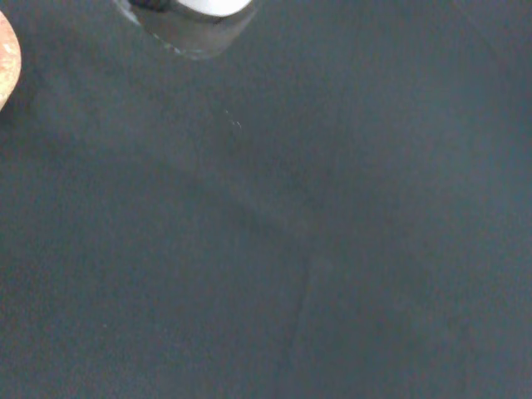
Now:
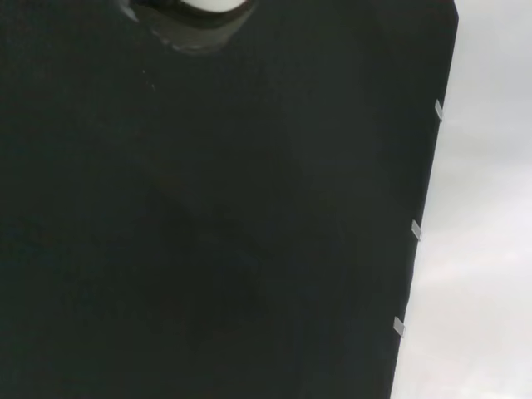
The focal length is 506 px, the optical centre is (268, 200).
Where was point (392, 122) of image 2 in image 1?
[510, 112]
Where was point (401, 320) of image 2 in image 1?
out of view
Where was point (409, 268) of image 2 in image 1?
out of view
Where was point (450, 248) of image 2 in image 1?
out of view
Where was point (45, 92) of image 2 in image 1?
[137, 147]
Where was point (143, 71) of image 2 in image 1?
[225, 111]
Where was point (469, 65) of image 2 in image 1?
out of view
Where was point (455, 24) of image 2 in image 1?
out of view
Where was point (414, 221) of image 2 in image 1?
out of view
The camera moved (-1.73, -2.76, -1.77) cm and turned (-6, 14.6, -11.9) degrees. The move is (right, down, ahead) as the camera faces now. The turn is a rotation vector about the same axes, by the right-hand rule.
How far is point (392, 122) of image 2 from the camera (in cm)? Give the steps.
Match in image 1: (510, 112)
Lens distortion: small
Without the rotation = (510, 112) rotated by (6, -14.6, 11.9) degrees = (386, 102)
Shift in y = 102 - 122 = -20 px
Pixels from centre = 102 - 200 = -98 px
Depth = (focal length * move down - pixels from centre * move ahead) / shift = (506 * (-2.76) - (-98) * (-1.77)) / (-20) = (-1396.56 - 173.46) / (-20) = -1570.02 / (-20) = 78.5 cm
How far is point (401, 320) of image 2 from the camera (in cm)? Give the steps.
Match in image 1: out of view, so can't triangulate
Depth by eye: about 83.1 cm
